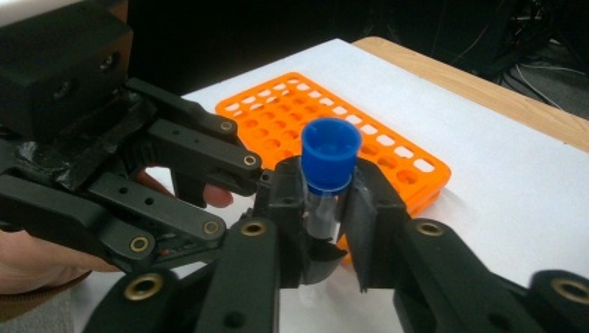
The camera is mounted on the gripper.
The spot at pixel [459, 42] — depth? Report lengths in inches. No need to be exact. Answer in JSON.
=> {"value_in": 53}
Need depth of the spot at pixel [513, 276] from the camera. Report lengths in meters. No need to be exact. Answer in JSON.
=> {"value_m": 0.24}
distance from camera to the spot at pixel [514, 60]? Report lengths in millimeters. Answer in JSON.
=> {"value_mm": 1542}
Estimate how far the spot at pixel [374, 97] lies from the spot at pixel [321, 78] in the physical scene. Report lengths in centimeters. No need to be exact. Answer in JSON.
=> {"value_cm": 10}
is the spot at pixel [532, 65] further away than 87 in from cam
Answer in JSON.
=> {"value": false}
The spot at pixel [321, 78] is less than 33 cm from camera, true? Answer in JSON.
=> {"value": false}
